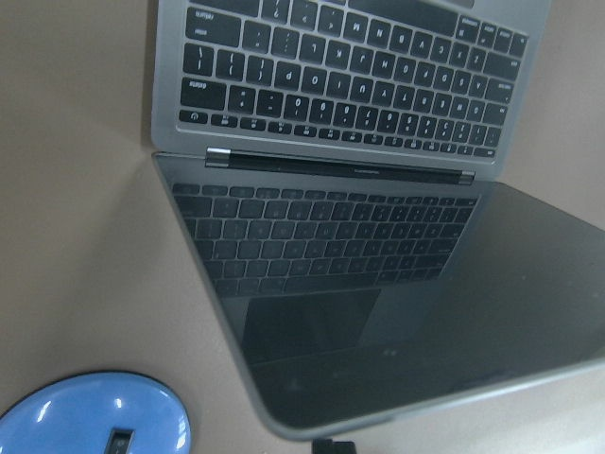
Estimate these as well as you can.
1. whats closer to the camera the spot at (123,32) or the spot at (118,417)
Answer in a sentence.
I'd say the spot at (123,32).
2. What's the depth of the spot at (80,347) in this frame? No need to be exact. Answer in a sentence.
That's 29cm.
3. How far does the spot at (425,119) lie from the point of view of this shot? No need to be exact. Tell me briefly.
Close to 34cm.
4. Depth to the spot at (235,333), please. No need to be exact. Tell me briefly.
Roughly 13cm from the viewpoint.
